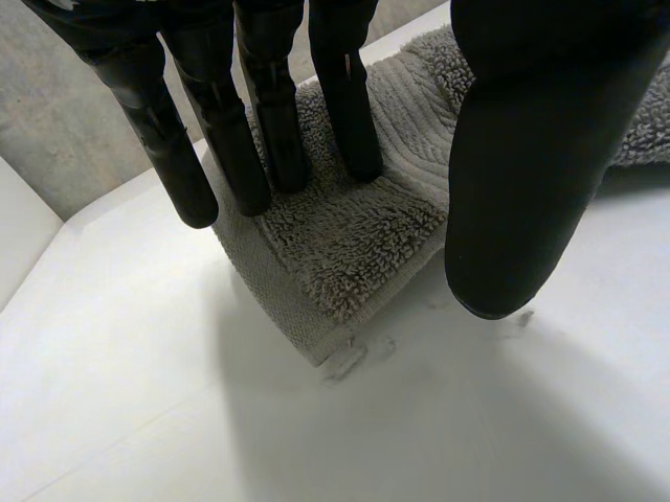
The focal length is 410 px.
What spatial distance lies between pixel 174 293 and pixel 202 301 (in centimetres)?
3.3

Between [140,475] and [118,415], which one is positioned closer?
[140,475]

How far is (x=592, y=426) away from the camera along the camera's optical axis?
88 mm

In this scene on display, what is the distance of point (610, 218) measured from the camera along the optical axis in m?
0.136

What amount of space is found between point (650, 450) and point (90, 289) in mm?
335

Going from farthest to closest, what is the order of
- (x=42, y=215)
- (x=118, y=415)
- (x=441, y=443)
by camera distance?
(x=42, y=215) > (x=118, y=415) > (x=441, y=443)

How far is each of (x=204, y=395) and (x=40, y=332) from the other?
202 millimetres

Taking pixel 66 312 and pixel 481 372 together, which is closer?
pixel 481 372

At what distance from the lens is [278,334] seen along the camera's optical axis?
0.538ft

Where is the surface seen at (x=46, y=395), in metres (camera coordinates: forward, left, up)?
(0.206, 0.147, -0.072)

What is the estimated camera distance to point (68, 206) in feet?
1.973

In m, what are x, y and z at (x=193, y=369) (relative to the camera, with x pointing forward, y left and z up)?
(0.170, 0.059, -0.048)

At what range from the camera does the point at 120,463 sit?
5.65 inches

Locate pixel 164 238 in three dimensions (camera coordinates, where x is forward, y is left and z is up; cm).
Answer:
(31.8, 13.3, 1.2)

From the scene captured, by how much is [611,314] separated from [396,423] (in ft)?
0.209

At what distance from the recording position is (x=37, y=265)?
0.453m

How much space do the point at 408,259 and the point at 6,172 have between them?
614mm

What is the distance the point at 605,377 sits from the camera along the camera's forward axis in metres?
0.095

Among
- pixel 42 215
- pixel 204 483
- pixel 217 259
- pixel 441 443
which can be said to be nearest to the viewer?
pixel 441 443

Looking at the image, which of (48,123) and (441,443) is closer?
(441,443)

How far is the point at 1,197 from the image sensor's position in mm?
486

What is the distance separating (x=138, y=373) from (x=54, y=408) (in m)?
0.049

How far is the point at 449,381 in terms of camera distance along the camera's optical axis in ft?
0.368
